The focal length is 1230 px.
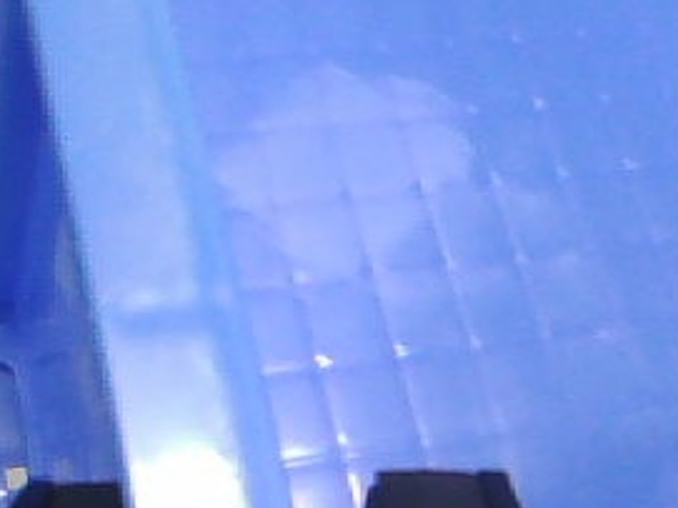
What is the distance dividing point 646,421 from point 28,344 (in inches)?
6.43

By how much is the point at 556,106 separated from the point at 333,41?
0.068m

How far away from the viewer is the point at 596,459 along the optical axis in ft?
1.024

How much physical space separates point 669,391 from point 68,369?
156mm

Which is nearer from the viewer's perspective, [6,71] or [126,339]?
[126,339]

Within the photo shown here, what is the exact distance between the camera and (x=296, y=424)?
30.5 centimetres

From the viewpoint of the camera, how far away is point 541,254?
33.5 centimetres

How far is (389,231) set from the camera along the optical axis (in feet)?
1.065

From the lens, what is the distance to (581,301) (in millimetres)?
331

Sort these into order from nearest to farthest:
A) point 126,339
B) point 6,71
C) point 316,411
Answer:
point 126,339 → point 6,71 → point 316,411

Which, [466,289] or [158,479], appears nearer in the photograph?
[158,479]

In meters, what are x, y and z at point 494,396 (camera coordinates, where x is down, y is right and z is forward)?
(0.035, 0.038, 0.312)

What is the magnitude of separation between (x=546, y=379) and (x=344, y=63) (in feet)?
0.337

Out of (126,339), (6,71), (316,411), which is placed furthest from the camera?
(316,411)

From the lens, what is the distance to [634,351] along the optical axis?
12.94 inches

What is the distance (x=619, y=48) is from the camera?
1.233 ft

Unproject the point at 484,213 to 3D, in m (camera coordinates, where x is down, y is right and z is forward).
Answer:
(-0.011, 0.039, 0.336)

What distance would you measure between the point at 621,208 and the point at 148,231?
26.8 cm

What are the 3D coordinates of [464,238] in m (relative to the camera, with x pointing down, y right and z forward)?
(-0.004, 0.033, 0.331)

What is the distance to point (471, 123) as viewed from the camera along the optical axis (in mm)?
348

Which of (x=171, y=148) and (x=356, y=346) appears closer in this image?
(x=171, y=148)

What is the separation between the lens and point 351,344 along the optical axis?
0.306 metres

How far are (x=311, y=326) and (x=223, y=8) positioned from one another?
0.099 m
